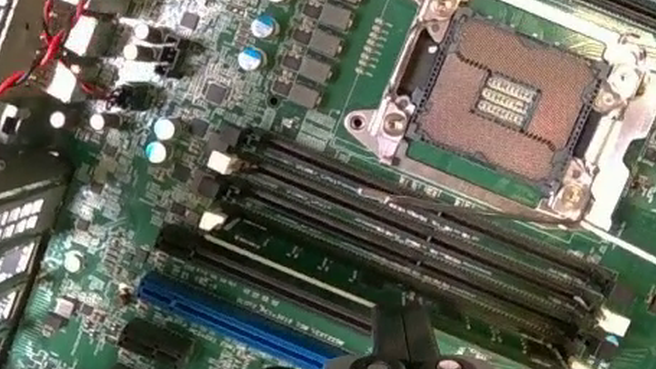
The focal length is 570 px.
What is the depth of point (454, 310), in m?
0.208
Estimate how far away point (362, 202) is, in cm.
21.2
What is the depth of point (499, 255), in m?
0.212
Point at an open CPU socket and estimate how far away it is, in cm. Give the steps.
Pixel: (509, 97)
Edges: (401, 57), (626, 147)
Apparent size = √((626 − 401)² + (147 − 57)²) = 242 px
True size ≈ 8.5 cm
Depth = focal length × true size ÷ apparent size = 570 × 8.5 ÷ 242 = 20.0 cm
